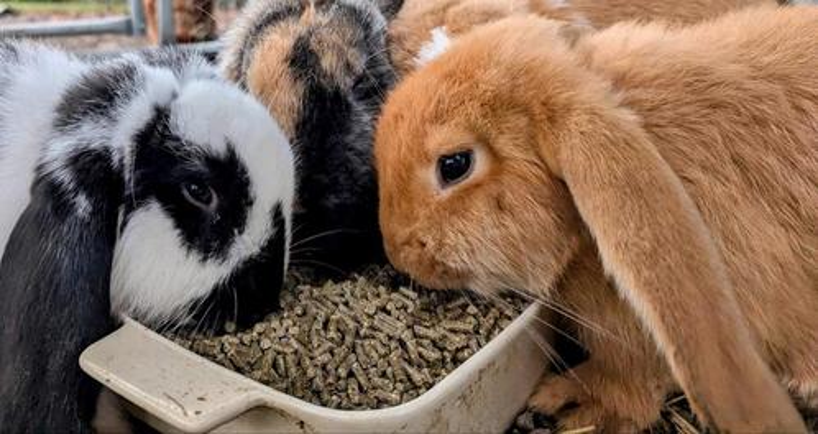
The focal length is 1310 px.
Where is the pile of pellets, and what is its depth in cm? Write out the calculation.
Pixel: (360, 341)
Edge pixels: (176, 341), (521, 308)
Span in pixels = sqrt((521 - 176)^2 + (341 - 308)^2) = 347 px
Physical span ≈ 16.0 cm
Depth = focal length * physical span / span in pixels = 1310 * 16.0 / 347 = 60.4 cm
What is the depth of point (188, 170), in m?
0.605
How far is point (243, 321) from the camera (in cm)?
61.3
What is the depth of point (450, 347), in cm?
60.4
